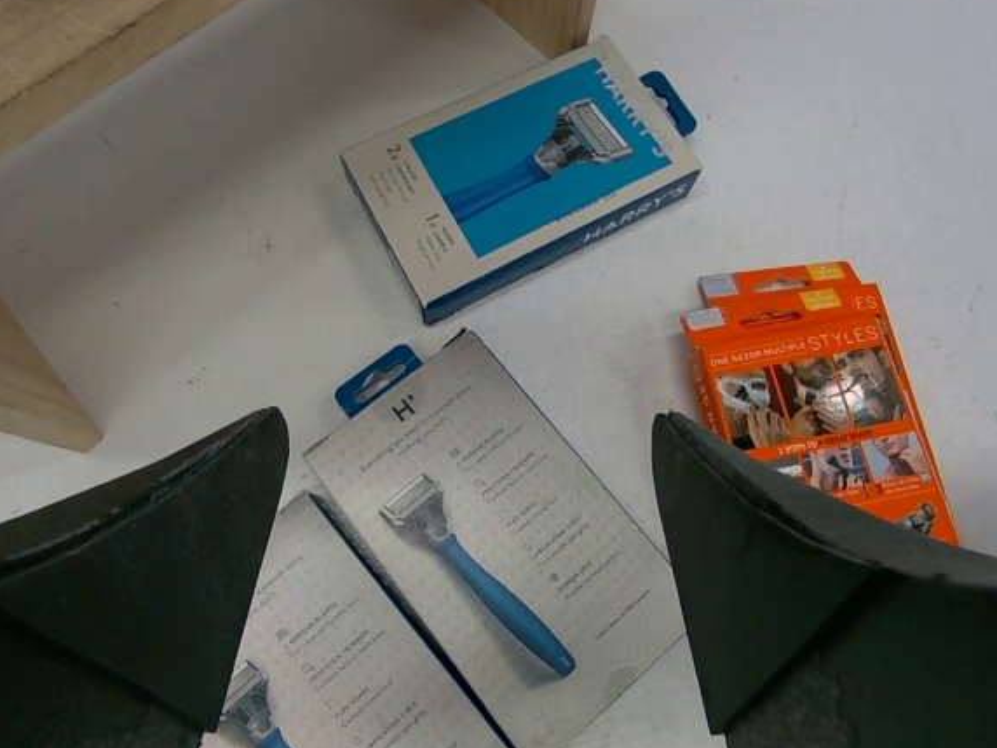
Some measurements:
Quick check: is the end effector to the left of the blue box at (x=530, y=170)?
yes
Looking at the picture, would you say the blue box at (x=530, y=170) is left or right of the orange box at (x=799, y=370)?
left
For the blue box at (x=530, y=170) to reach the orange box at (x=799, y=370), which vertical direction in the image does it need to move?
down
